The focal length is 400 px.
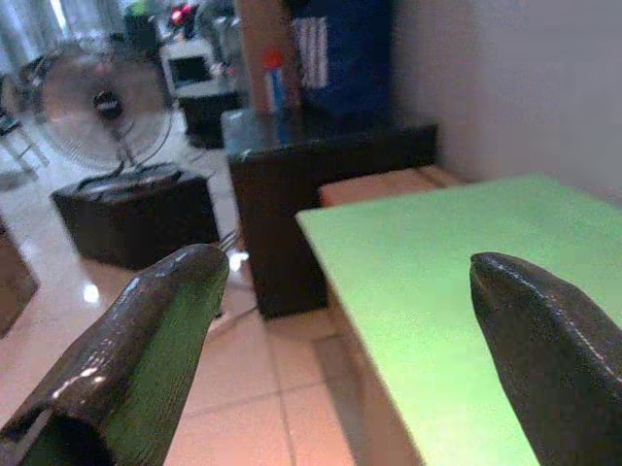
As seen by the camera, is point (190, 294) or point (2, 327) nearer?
point (190, 294)

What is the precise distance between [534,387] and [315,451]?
85.8cm

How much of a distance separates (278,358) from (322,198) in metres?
0.432

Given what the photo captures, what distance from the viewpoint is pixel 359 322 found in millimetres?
394

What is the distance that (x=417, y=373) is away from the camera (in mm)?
339

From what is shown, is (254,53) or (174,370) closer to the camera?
(174,370)

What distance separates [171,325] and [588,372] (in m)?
0.072

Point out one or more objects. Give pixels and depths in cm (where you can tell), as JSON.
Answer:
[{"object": "bottle", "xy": [277, 83], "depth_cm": 111.7}, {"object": "black case", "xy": [136, 218]}, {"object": "dark cabinet", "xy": [300, 164], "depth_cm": 90.5}, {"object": "fan", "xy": [102, 107], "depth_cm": 124.1}]

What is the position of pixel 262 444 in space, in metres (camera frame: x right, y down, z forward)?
(-0.109, 0.450, 0.841)

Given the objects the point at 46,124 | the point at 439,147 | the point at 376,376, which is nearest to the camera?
the point at 376,376

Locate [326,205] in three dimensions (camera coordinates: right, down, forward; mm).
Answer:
(28, -66, 907)

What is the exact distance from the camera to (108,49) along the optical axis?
120.0 centimetres

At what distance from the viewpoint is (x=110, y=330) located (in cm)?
6.5

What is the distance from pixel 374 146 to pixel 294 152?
189 millimetres

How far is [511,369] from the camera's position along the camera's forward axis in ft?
0.279

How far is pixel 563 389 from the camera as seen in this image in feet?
0.226

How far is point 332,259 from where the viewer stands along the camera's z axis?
493mm

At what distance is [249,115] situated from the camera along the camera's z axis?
1.168 meters
